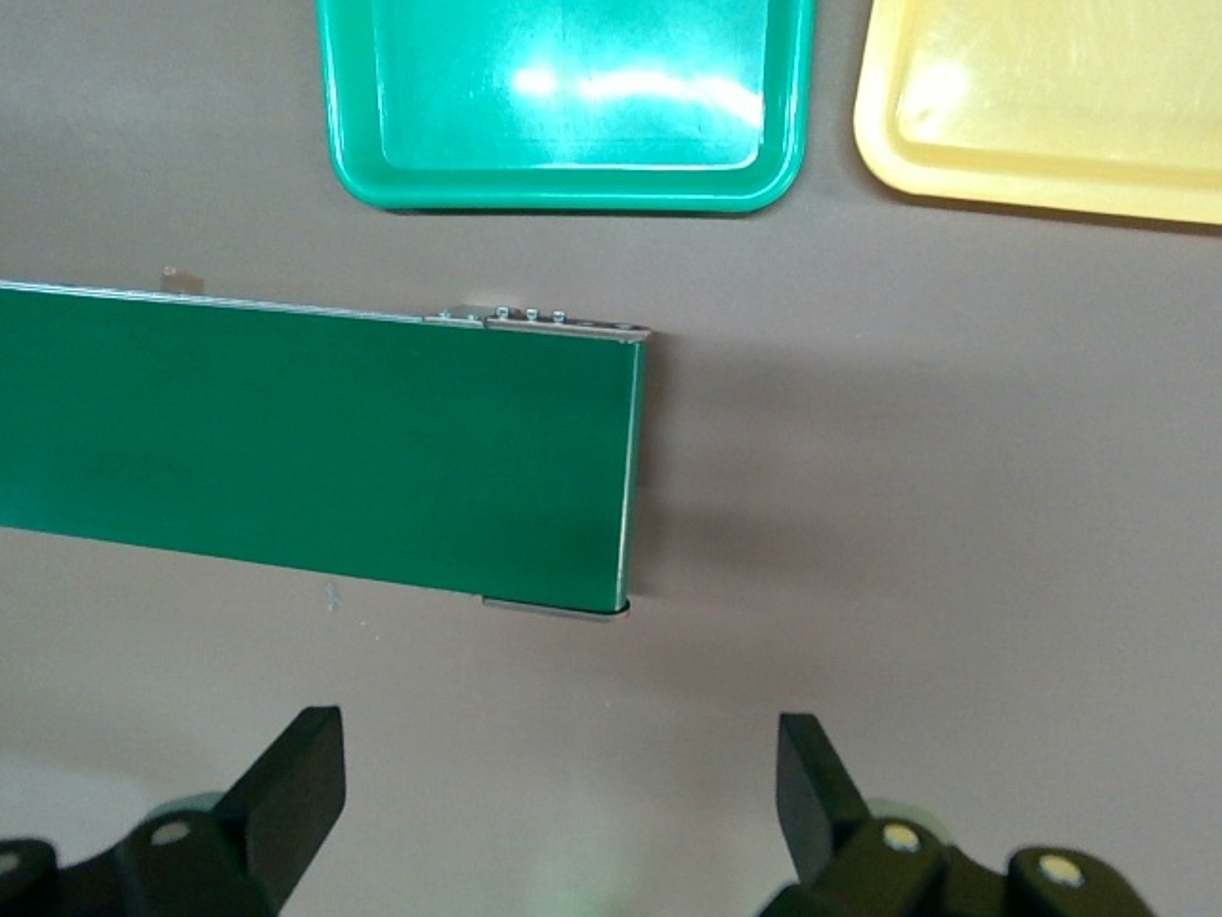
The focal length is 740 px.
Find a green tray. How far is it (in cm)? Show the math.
Position in the image: (464, 104)
Endpoints: (327, 106), (804, 106)
Apparent size = 804 − 327 = 477 px
Actual size ≈ 25.1 cm
Depth = focal length × actual size / apparent size = 740 × 25.1 / 477 = 38.9 cm
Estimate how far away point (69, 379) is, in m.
0.419
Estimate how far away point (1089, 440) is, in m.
0.405
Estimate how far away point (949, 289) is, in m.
0.394
